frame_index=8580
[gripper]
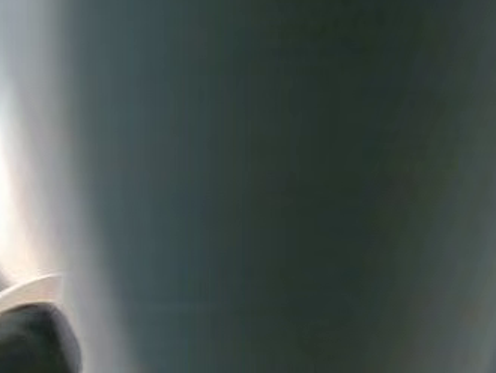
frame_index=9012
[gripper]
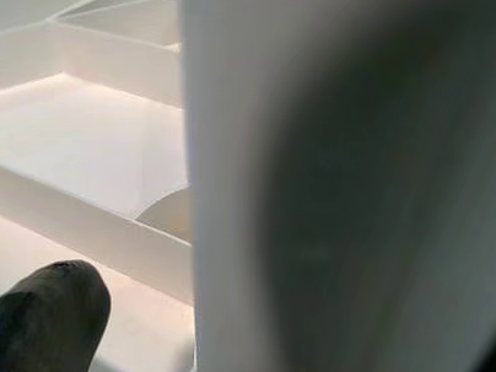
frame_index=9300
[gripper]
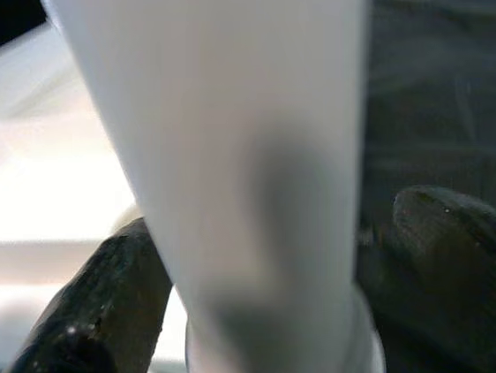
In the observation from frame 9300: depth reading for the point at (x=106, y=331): 6 cm
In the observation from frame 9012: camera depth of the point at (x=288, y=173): 7 cm
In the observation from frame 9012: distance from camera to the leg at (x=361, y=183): 5 cm
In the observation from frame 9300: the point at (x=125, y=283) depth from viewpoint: 7 cm
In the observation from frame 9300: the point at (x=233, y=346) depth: 8 cm
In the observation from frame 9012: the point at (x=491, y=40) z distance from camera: 7 cm
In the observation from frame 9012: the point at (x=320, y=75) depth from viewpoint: 6 cm
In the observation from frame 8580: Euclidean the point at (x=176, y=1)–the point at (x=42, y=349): 5 cm
